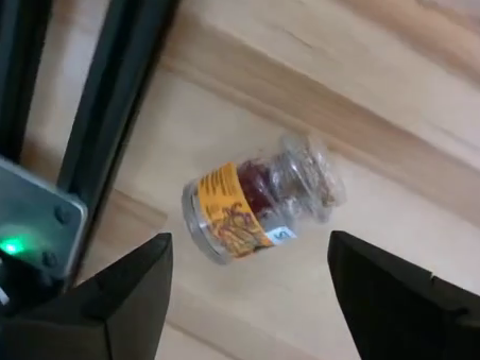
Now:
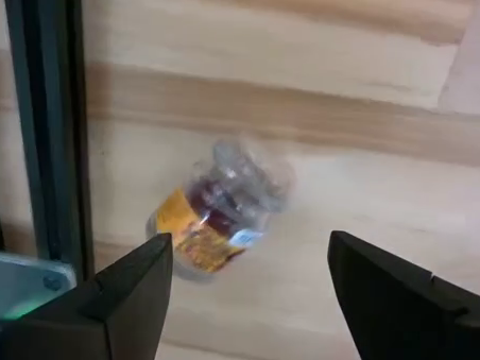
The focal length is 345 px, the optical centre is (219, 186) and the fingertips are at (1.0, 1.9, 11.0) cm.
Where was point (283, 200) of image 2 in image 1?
[329, 211]
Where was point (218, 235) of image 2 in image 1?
[258, 223]
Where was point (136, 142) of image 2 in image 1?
[194, 105]
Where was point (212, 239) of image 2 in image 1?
[252, 225]
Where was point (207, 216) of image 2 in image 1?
[255, 201]
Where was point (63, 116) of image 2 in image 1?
[142, 54]
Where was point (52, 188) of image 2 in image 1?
[101, 122]
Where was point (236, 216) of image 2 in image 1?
[282, 211]
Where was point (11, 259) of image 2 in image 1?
[29, 178]
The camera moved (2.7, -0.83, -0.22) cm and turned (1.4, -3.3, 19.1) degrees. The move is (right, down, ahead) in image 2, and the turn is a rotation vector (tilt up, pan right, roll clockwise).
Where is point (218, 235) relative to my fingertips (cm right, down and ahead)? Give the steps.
Match in image 1: (258, 223)
Lens distortion: small
With the camera's turn undone = (258, 223) rotated by (-1.4, 3.3, -19.1) degrees = (290, 213)
Disparity in x = 290 − 218 = 72 px
Pixels from centre = 290 − 219 = 71 px
Depth = (focal length × move right − pixels from centre × move ahead) / disparity = (345 × 2.7 − 71 × (-0.22)) / 72 = (931.5 − (-15.62)) / 72 = 947.12 / 72 = 13.2 cm
Right of the camera = (x − centre x) × depth / focal length = (218 − 219) × 13.2 / 345 = 0.0 cm
Down from the camera = (y − centre y) × depth / focal length = (235 − 186) × 13.2 / 345 = 1.9 cm
From the fingertips = (right, down, depth) − fingertips = (0.0, 1.9, 13.2) − (1.0, 1.9, 11.0) = (-1.0, 0.0, 2.2) cm
Is that point where the fingertips would close? no
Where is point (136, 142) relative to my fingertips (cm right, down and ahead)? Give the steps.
Match in image 1: (194, 105)
Lens distortion: small
With the camera's turn undone = (194, 105) rotated by (-1.4, 3.3, -19.1) degrees = (190, 123)
Disparity in x = 190 − 136 = 54 px
Pixels from centre = 190 − 219 = -29 px
Depth = (focal length × move right − pixels from centre × move ahead) / disparity = (345 × 2.7 − (-29) × (-0.22)) / 54 = (931.5 − 6.38) / 54 = 925.12 / 54 = 17.1 cm
Right of the camera = (x − centre x) × depth / focal length = (136 − 219) × 17.1 / 345 = -4.1 cm
Down from the camera = (y − centre y) × depth / focal length = (142 − 186) × 17.1 / 345 = -2.2 cm
From the fingertips = (right, down, depth) − fingertips = (-4.1, -2.2, 17.1) − (1.0, 1.9, 11.0) = (-5.1, -4.1, 6.1) cm
Is that point where the fingertips would close? no
